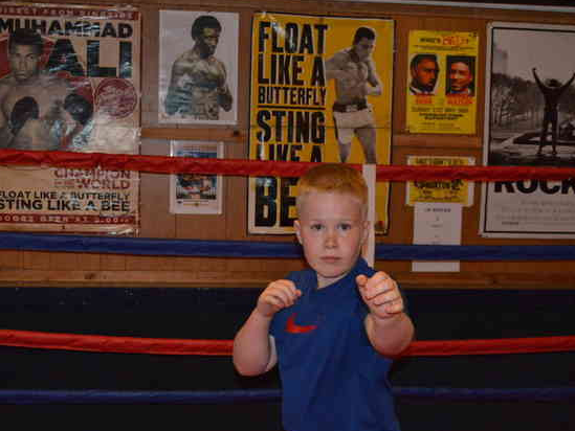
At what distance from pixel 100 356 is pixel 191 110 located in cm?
117

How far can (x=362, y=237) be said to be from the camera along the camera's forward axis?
4.41 feet

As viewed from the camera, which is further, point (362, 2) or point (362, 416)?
point (362, 2)

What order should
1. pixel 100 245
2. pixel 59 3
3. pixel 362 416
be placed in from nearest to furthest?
pixel 362 416, pixel 100 245, pixel 59 3

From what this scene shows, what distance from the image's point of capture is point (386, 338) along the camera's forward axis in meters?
1.23

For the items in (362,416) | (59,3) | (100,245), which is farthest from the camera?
(59,3)

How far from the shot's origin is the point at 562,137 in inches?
120

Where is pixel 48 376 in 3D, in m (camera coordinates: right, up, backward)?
(-1.03, -0.70, -2.75)

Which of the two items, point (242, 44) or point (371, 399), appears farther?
point (242, 44)

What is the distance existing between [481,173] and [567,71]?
1.02 m

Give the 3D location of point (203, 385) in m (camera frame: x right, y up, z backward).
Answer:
(-0.37, -0.76, -2.80)

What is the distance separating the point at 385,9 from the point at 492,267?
4.41 feet

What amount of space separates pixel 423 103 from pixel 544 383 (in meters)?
1.48

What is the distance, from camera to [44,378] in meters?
2.75

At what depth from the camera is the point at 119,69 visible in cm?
287

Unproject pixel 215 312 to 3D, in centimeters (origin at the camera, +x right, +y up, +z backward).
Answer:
(-31, -42, -274)

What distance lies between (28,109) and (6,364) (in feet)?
3.64

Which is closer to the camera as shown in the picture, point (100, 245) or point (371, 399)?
point (371, 399)

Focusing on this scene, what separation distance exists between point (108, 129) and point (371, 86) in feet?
4.00

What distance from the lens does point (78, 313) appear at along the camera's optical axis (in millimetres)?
2673

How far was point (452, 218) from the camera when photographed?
3.05 m

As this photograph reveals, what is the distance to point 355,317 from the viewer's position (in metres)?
1.31

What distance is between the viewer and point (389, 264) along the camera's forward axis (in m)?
2.98
